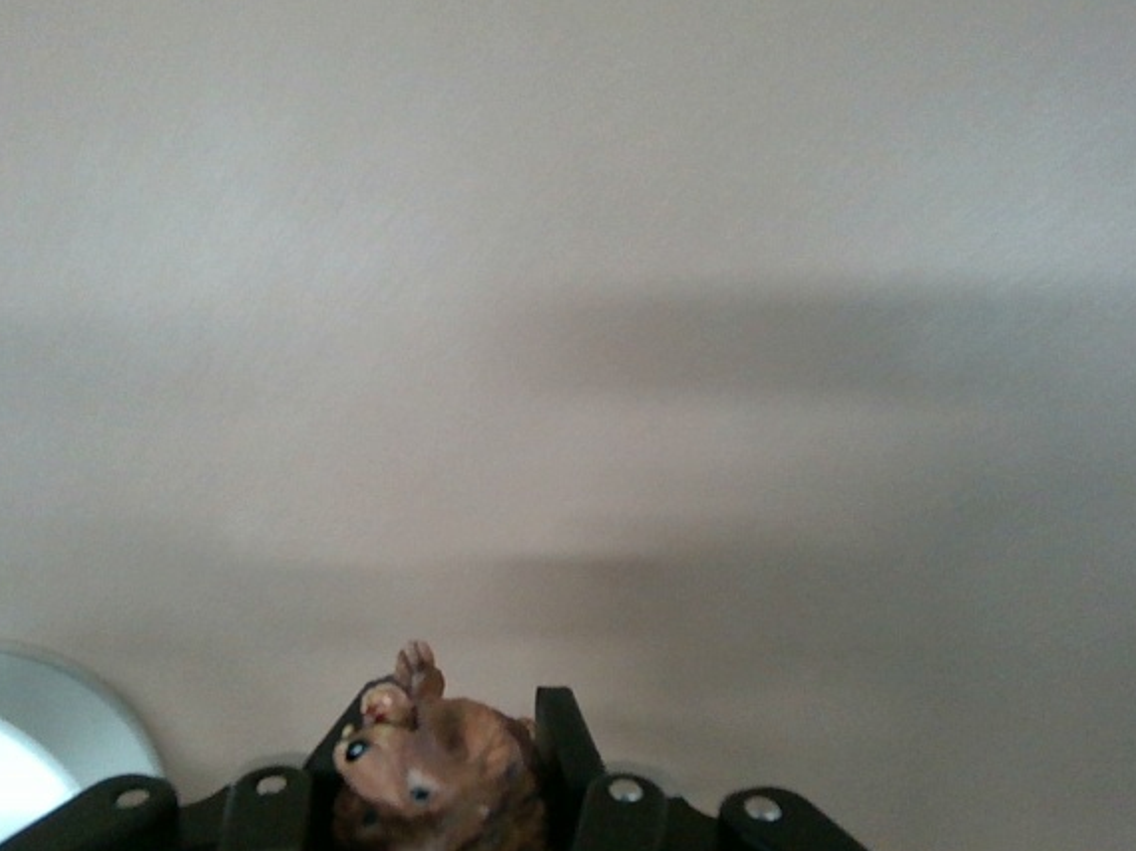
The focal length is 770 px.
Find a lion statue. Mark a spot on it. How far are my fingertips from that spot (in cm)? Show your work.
Where the fingertips would meet: pixel (467, 759), depth ≈ 16.4 cm
Lion statue: pixel (440, 812), depth ≈ 11.3 cm
Ahead = object depth - fingertip depth = 11.3 - 16.4 = -5.1 cm
Right of the fingertips ≈ -0.1 cm
Down from the fingertips ≈ -1.1 cm
Straight-line distance = √(ahead² + right² + down²) = √((-5.1)² + (-0.1)² + (-1.1)²) = 5.2 cm
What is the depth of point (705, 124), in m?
0.222
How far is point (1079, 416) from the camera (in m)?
0.232
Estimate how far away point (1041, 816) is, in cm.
26.2
